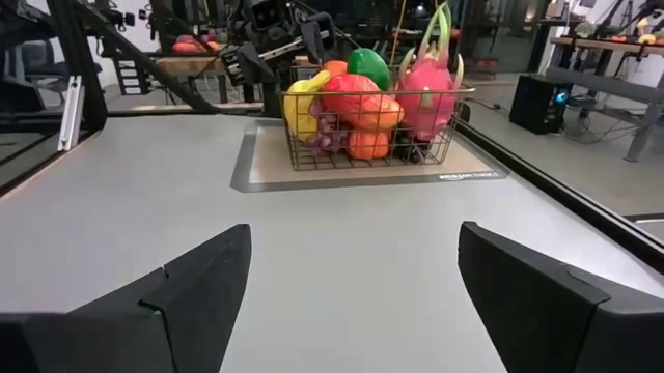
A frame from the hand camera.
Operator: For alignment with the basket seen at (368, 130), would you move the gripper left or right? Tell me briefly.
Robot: That's right.
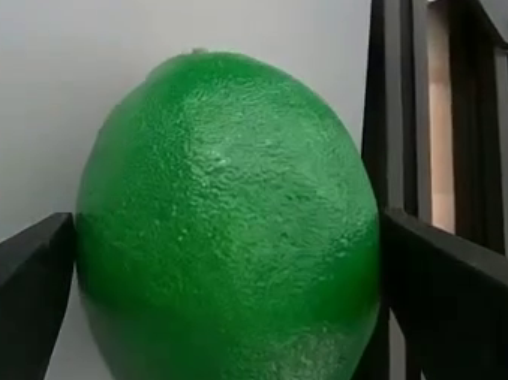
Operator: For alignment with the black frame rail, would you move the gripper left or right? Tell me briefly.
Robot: That's right.
